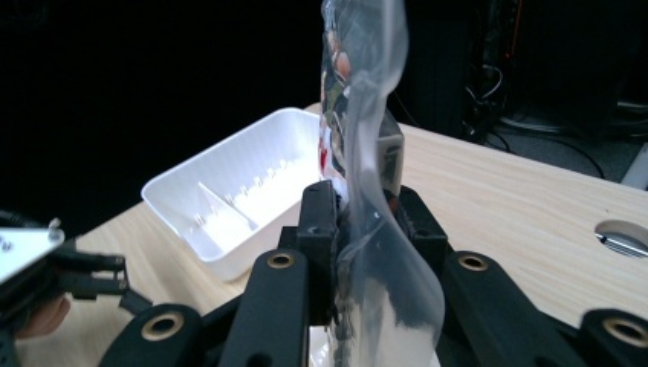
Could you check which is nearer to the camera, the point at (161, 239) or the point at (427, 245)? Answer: the point at (427, 245)
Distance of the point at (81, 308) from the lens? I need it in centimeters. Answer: 39.3 cm
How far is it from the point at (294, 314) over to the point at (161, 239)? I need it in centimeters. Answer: 46.3 cm
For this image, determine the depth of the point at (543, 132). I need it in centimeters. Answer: 160.5 cm
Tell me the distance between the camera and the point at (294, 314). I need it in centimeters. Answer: 5.7 cm
